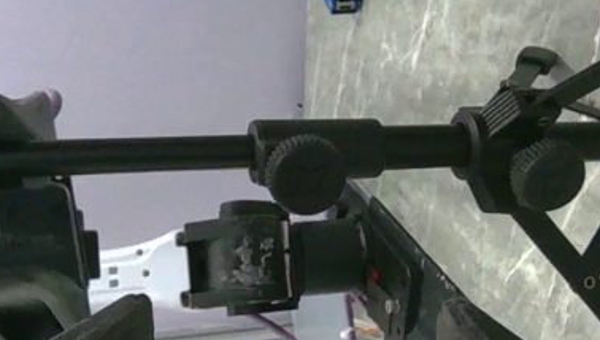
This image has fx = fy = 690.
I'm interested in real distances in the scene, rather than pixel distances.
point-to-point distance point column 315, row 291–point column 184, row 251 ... 11cm
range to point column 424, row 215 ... 48cm
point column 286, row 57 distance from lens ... 81cm
